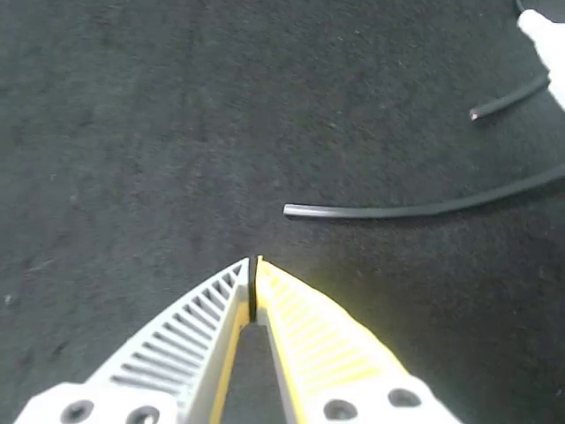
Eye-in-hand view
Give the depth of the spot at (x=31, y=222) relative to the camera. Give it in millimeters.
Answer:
The depth is 195 mm.
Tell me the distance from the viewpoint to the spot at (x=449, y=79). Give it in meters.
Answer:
I'd say 0.201 m.
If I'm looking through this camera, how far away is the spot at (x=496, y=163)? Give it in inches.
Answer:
Depth: 7.2 in.
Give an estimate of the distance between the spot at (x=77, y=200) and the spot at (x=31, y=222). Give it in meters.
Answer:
About 0.024 m.
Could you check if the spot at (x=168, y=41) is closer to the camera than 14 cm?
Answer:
No.
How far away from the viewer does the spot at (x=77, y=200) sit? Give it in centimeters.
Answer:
The camera is 19.7 cm from the spot at (x=77, y=200).
